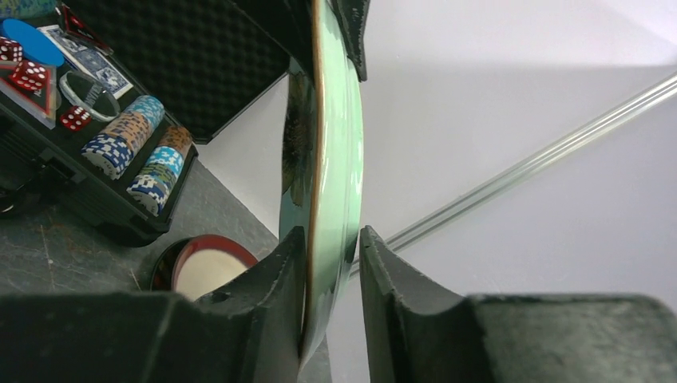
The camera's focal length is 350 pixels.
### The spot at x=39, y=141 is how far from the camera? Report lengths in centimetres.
28.1 cm or so.

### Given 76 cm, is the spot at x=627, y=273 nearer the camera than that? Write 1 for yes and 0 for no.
1

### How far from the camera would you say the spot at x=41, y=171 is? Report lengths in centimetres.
Approximately 27.7 cm.

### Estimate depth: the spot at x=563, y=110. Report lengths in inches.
I'd estimate 27.8 in.

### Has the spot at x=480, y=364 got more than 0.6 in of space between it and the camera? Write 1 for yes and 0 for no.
1

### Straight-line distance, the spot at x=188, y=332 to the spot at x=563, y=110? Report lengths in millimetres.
Approximately 846 mm.

